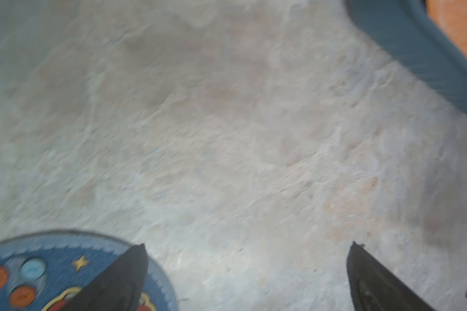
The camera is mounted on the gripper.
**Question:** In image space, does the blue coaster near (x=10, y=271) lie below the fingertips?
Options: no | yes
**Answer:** yes

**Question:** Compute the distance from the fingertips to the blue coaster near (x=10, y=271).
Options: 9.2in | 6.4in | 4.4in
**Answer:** 6.4in

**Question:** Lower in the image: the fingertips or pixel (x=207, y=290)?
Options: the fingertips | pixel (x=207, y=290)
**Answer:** pixel (x=207, y=290)

